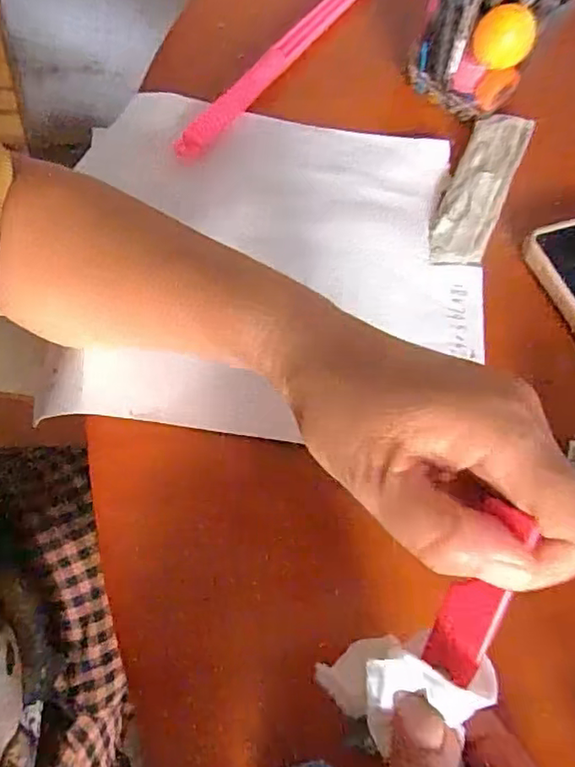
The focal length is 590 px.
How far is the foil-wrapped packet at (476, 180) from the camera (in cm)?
40.8
